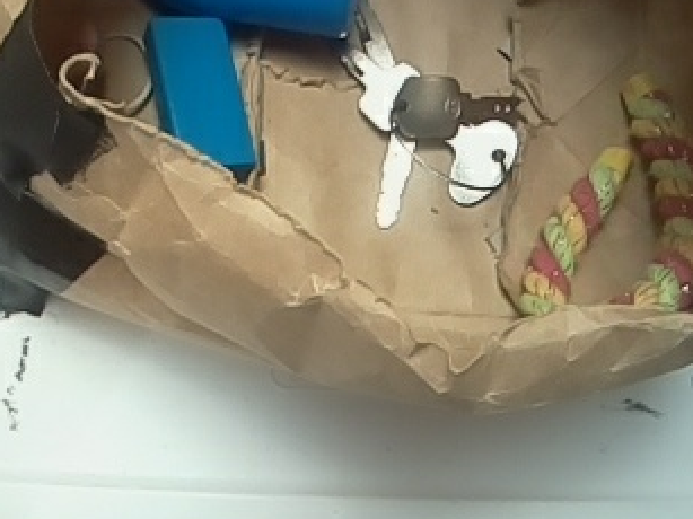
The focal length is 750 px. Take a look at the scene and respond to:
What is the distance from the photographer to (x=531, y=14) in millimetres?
323

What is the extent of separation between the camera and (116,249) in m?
0.178

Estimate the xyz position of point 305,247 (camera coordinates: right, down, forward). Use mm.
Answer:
(-8, -3, 165)

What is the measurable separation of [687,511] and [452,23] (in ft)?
0.685

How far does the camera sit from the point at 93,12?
29.7cm

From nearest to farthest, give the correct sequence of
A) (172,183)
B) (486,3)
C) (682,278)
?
(172,183) → (682,278) → (486,3)

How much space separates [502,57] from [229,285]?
0.194 metres

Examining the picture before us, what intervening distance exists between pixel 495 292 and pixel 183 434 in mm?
130

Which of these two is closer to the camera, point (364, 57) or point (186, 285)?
point (186, 285)

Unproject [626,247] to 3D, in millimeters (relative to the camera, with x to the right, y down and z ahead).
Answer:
(105, -4, 303)

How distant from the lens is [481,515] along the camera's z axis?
0.276m

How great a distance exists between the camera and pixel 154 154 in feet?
0.541

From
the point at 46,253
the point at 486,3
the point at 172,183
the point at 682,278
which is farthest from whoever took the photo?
the point at 486,3

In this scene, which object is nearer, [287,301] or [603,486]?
[287,301]

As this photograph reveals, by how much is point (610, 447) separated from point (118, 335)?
19.0 cm

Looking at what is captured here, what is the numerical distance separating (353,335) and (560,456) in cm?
15.2

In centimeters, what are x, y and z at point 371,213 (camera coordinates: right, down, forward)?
(1.0, -1.8, 30.0)

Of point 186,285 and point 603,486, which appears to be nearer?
point 186,285

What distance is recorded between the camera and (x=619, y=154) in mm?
309

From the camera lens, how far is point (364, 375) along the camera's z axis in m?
0.180

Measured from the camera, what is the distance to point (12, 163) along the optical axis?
0.175 metres

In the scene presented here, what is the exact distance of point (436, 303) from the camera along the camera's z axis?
0.295 metres
